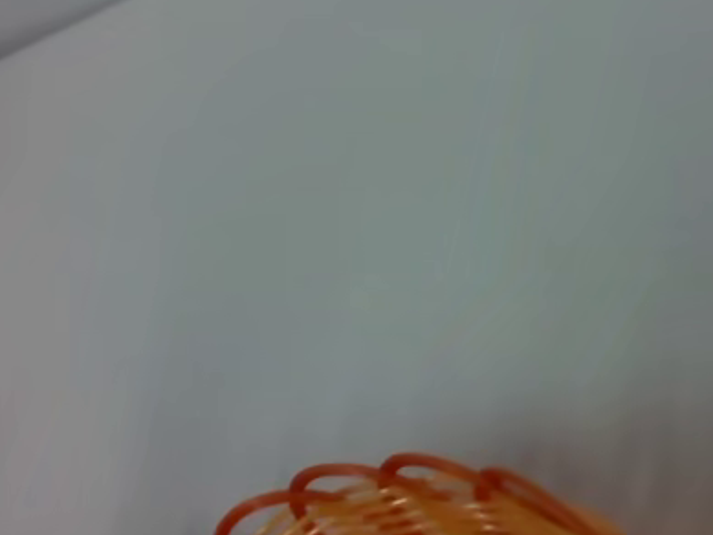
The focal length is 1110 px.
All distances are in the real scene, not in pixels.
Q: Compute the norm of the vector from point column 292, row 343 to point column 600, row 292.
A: roughly 13.0 cm
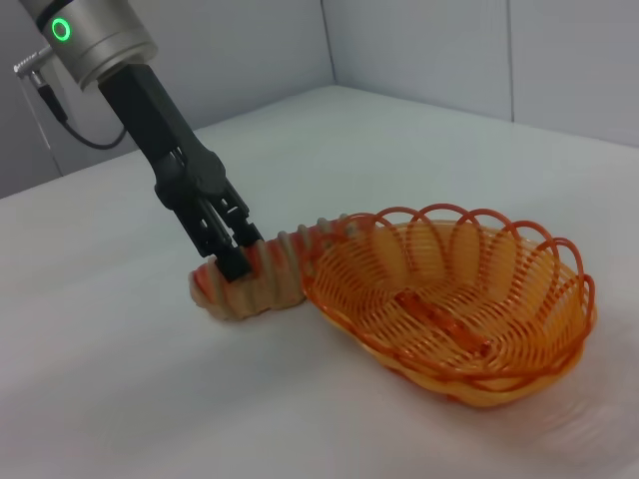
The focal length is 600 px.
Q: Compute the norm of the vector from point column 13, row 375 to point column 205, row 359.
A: roughly 14.9 cm
